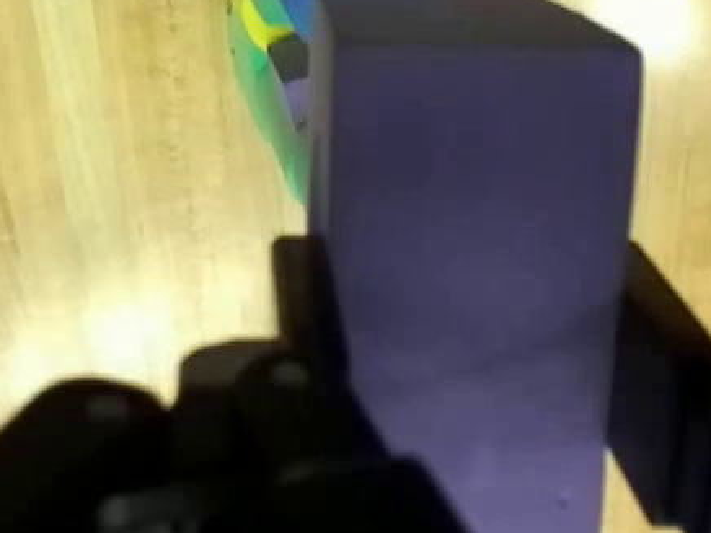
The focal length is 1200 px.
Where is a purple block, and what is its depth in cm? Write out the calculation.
Location: (476, 87)
Endpoints: (335, 284), (620, 294)
Size in pixels = √((620 - 335)² + (294 - 284)²) = 285 px
Real size ≈ 3.7 cm
Distance = focal length · real size / size in pixels = 1200 · 3.7 / 285 = 15.6 cm
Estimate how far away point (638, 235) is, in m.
0.663
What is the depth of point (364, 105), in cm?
14.9
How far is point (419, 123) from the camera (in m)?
0.150
